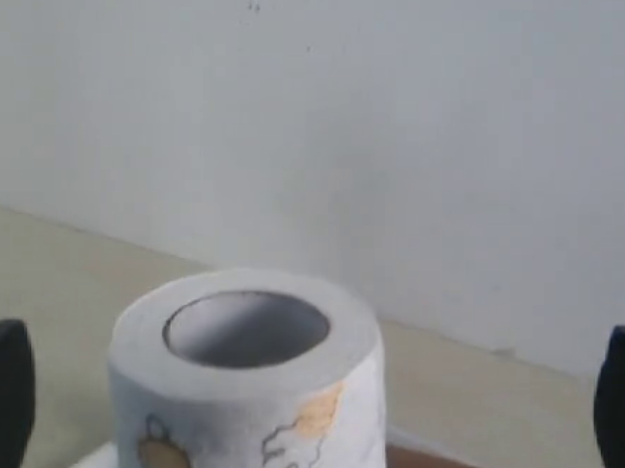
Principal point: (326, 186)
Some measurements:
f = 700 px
**Give me the position of the roll, taking the gripper's closed fingertip point as the reference, in cm along the camera axes (x right, y down, z forward).**
(-2.0, 1.8, 6.3)

